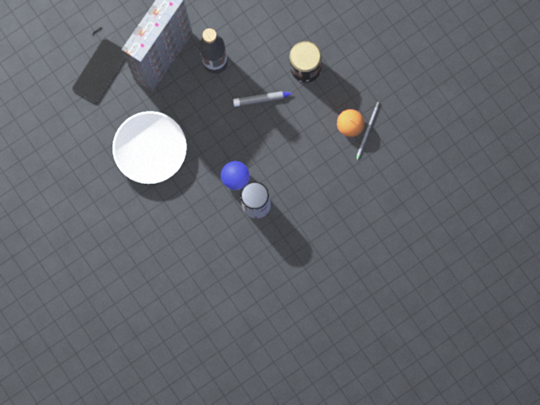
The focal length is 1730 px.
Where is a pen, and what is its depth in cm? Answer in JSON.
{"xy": [368, 130], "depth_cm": 412.3}
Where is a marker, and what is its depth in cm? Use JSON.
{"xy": [261, 98], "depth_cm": 413.4}
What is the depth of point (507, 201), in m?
4.089
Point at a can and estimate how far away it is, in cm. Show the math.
Position in the image: (305, 62)
Edges: (290, 62), (321, 62)
Span in pixels = 321 - 290 = 31 px
Actual span ≈ 7.1 cm
Distance from the camera = focal length * actual span / span in pixels = 1730 * 7.1 / 31 = 396.2 cm
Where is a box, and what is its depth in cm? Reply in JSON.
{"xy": [157, 41], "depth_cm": 392.6}
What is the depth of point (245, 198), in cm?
398.4
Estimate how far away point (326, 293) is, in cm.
406.1
